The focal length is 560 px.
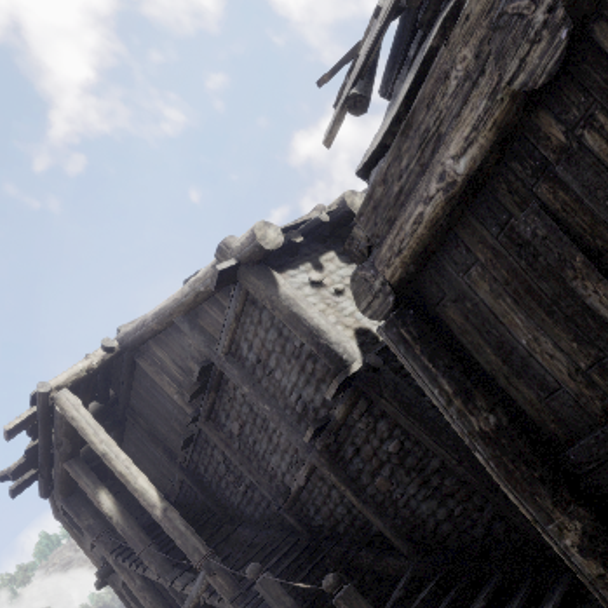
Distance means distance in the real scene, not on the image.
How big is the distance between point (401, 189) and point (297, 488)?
8.27 metres

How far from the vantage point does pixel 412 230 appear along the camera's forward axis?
484 centimetres

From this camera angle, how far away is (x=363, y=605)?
7896 mm

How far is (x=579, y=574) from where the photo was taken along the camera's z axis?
14.5 feet

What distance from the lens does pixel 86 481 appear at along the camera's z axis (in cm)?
1395

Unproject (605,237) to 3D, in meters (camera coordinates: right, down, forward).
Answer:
(2.12, -0.45, 3.81)

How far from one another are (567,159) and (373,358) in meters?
5.48

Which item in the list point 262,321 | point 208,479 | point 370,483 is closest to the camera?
point 370,483

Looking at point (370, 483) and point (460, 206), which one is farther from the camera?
point (370, 483)

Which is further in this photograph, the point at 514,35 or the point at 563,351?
the point at 563,351

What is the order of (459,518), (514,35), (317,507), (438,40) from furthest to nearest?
1. (317,507)
2. (459,518)
3. (438,40)
4. (514,35)

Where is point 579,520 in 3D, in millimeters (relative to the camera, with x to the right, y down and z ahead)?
(2372, 1865, 4378)

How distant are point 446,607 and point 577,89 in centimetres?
737

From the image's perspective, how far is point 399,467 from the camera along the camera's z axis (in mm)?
9213

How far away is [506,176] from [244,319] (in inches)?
287

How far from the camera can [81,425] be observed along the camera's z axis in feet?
41.4

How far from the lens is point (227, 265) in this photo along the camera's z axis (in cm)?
992

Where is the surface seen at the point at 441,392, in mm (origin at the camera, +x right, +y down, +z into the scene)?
(1267, 831, 4962)

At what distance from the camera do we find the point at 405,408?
8581 mm

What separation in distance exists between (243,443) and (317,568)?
3.39m

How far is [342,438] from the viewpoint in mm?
10000

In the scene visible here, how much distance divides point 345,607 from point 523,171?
678 centimetres

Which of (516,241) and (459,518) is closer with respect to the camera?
(516,241)
